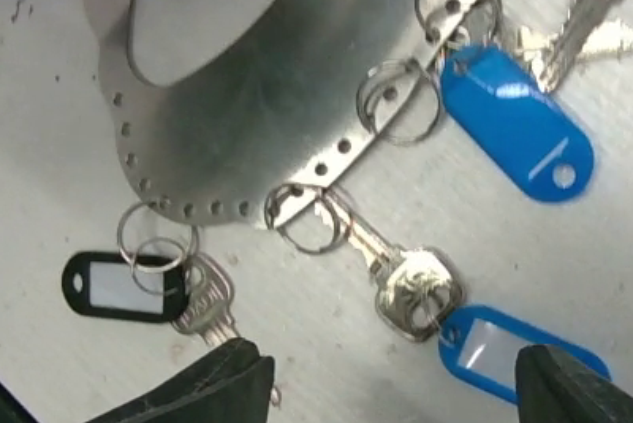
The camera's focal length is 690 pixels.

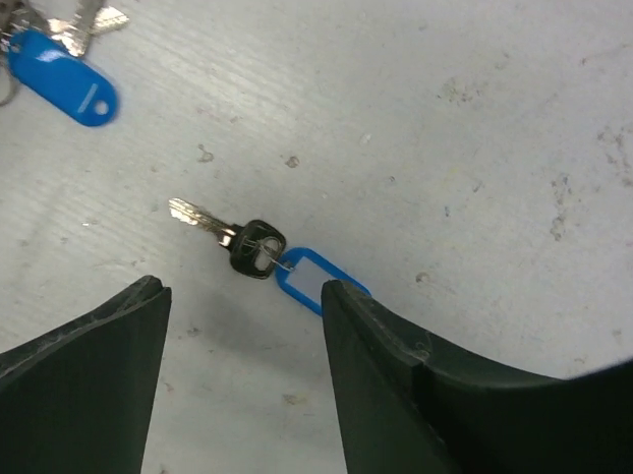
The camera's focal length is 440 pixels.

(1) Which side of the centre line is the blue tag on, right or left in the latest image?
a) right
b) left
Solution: b) left
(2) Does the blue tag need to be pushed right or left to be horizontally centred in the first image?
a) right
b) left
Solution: b) left
